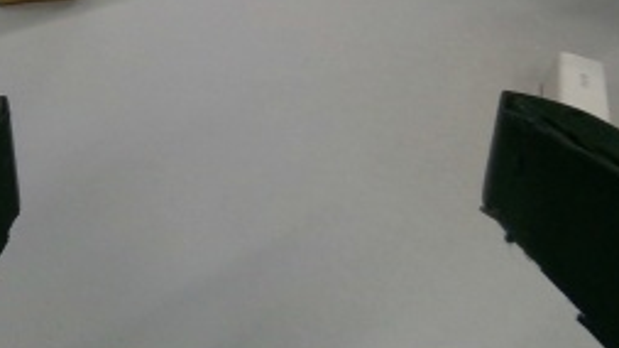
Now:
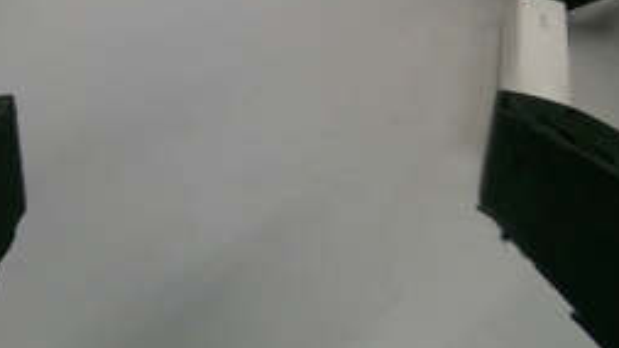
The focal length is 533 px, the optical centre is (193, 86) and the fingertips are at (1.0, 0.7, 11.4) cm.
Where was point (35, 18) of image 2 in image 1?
[103, 54]
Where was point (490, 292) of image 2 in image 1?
[511, 310]
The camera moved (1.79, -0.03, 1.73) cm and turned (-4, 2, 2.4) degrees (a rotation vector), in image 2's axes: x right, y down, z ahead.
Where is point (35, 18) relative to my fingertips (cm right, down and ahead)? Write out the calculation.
Match in image 1: (103, 54)
Lens distortion: small
Corrected for the turn = (103, 54) rotated by (4, -2, -2.4) degrees = (81, 20)
Parallax in x = 81 - 35 = 46 px
Pixels from centre = 81 - 193 = -112 px
Depth = (focal length * move right - pixels from centre * move ahead) / parallax = (533 * 1.79 - (-112) * 1.73) / 46 = (954.07 - (-193.76)) / 46 = 1147.83 / 46 = 25.0 cm
Right of the camera = (x - centre x) * depth / focal length = (35 - 193) * 25.0 / 533 = -7.4 cm
Down from the camera = (y - centre y) * depth / focal length = (18 - 86) * 25.0 / 533 = -3.2 cm
Offset = (right, down, depth) - fingertips = (-7.4, -3.2, 25.0) - (1.0, 0.7, 11.4) = (-8.4, -3.9, 13.6) cm
If I closed now, would that point be between the fingertips? no
